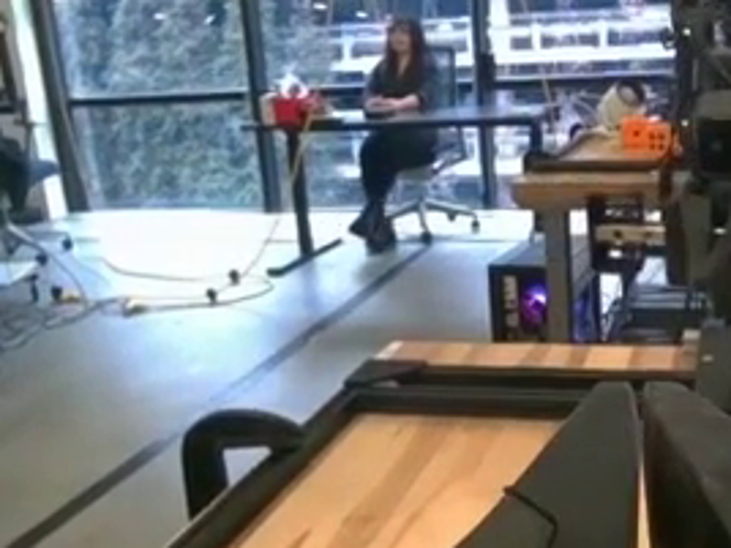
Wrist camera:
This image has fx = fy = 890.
Of the spot at (544, 94) and the spot at (511, 325), the shallower in depth is the spot at (511, 325).
Of the spot at (451, 88) and the spot at (672, 421), the shallower in depth is the spot at (672, 421).
Of the spot at (148, 522) and the spot at (544, 184), the shallower in depth is the spot at (544, 184).
